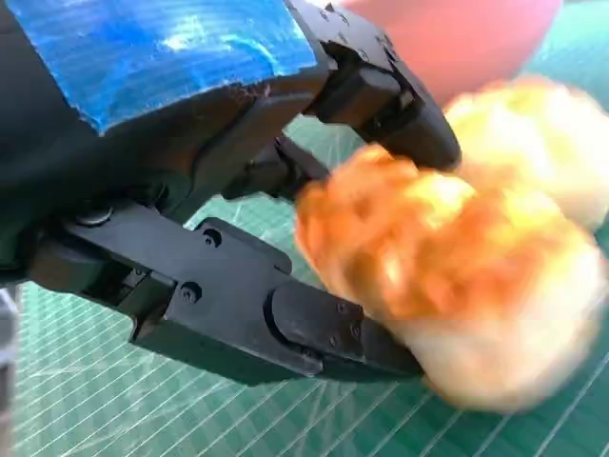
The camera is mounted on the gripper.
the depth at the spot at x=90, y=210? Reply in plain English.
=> In camera coordinates, the spot at x=90, y=210 has a depth of 2.5 in.
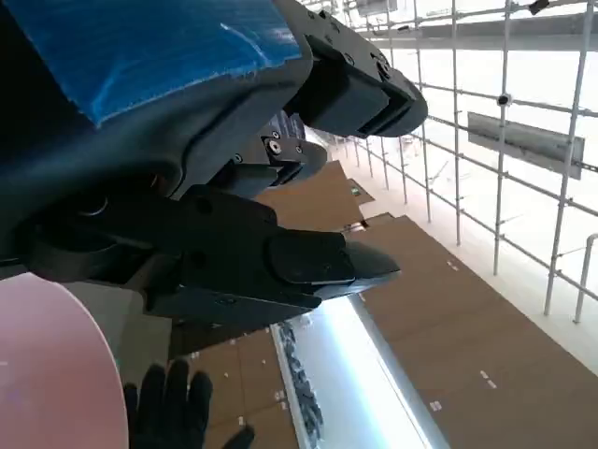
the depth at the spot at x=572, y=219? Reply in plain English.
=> In camera coordinates, the spot at x=572, y=219 has a depth of 102.0 in.
